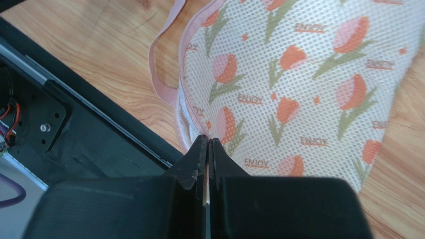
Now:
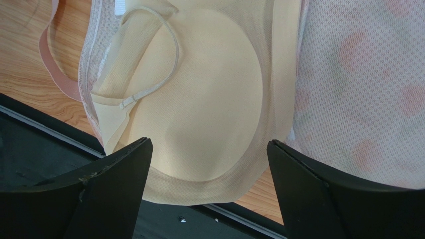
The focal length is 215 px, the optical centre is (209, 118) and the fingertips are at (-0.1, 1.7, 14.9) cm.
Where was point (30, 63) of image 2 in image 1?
[125, 61]
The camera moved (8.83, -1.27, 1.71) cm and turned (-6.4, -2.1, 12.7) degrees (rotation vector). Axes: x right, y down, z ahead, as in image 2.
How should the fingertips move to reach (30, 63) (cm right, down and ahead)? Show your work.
Same point in image 1: (125, 61)
Lens distortion: small
Corrected for the turn = (125, 61) rotated by (6.4, 2.1, -12.7) degrees = (118, 55)
Disparity in x = 118 - 30 = 88 px
Pixels from centre = 118 - 209 = -91 px
Depth = (focal length · move right - pixels from centre · move ahead) / disparity = (215 · 8.83 - (-91) · 1.71) / 88 = (1898.45 - (-155.61)) / 88 = 2054.06 / 88 = 23.3 cm
Right of the camera ≈ -19.8 cm
Down from the camera ≈ -6.1 cm
From the fingertips = (right, down, depth) - fingertips = (-19.8, -6.1, 23.3) - (-0.1, 1.7, 14.9) = (-19.7, -7.8, 8.4) cm
Between the fingers? no
